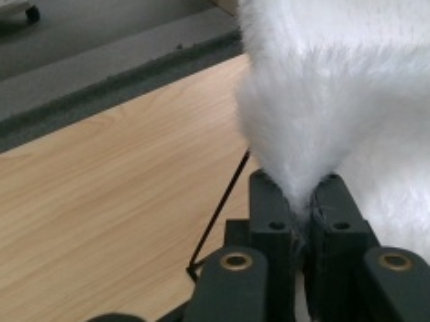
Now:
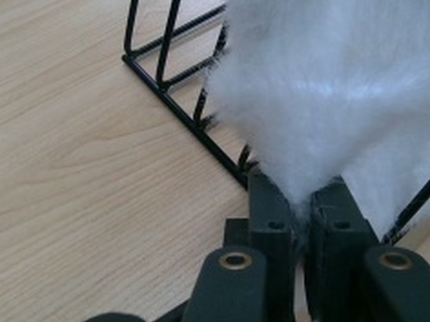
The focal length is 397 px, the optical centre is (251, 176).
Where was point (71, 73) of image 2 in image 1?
[149, 277]
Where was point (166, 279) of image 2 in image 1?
out of view
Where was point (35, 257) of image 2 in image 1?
out of view
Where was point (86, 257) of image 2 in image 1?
out of view
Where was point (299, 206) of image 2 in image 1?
moved
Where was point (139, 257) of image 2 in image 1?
out of view
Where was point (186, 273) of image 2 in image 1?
out of view
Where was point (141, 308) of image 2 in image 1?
out of view
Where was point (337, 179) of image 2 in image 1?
on the gripper
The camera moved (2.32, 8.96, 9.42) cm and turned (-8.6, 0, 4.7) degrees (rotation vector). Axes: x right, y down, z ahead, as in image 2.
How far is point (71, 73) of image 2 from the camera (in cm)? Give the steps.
Same point in image 1: (149, 277)
Lens distortion: small
Corrected for the turn = (149, 277) rotated by (8.6, 0, -4.7) degrees = (158, 223)
Disparity in y = 223 − 73 = 150 px
Pixels from centre = 223 − 176 = 47 px
Depth = (focal length × move down − pixels from centre × move ahead) / disparity = (397 × 8.96 − 47 × 9.42) / 150 = (3557.12 − 442.74) / 150 = 3114.38 / 150 = 20.8 cm
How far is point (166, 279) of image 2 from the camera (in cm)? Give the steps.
Same point in image 1: out of view, so can't triangulate
Depth ≈ 15.0 cm
